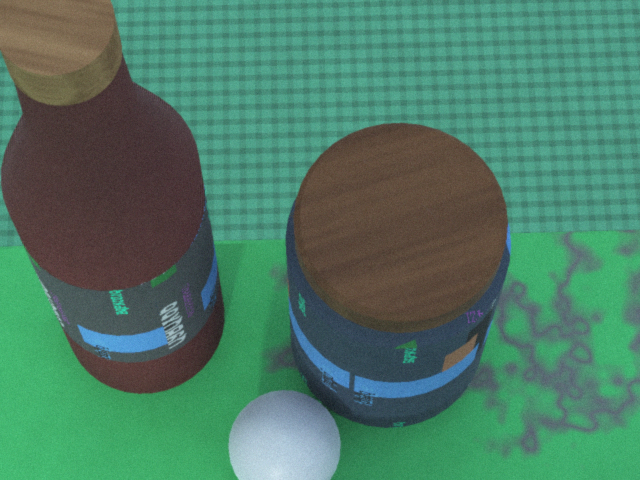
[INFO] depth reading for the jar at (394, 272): 0.504 m
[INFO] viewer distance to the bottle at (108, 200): 0.468 m
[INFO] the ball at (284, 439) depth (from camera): 0.570 m
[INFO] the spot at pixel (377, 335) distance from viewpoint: 0.515 m
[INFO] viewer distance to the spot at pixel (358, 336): 0.517 m
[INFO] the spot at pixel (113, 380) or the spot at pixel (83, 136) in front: the spot at pixel (83, 136)
